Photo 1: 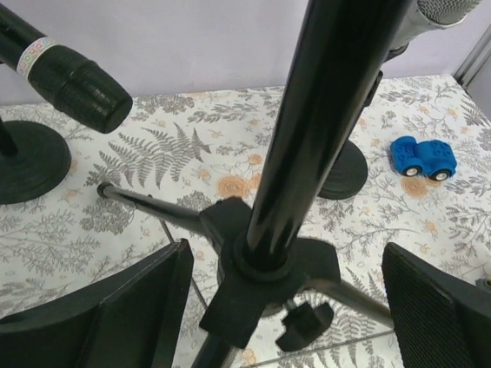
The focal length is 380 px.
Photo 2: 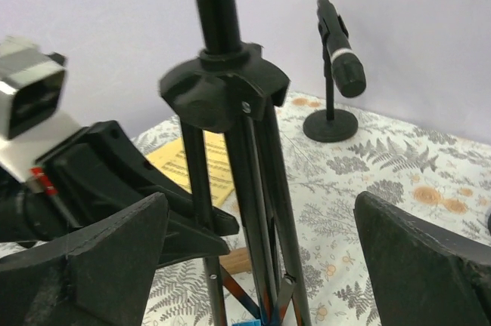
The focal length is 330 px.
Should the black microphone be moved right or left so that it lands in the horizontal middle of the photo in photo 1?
right

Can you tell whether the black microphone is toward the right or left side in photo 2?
right

